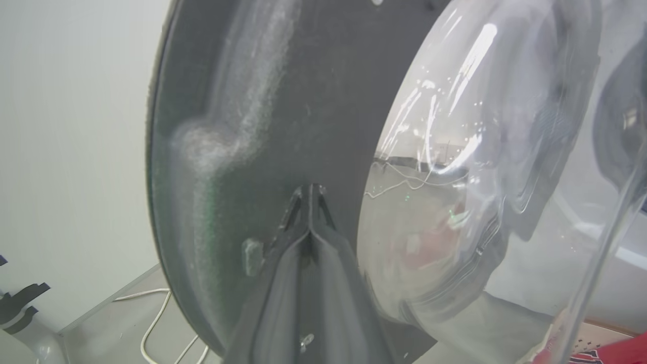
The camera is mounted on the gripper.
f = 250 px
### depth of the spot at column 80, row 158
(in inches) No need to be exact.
23 in

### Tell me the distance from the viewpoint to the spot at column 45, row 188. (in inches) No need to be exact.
22 in

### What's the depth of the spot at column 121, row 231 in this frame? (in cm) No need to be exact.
71 cm

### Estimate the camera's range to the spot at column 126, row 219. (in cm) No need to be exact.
71 cm

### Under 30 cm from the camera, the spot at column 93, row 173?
no

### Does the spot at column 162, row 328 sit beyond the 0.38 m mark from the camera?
yes

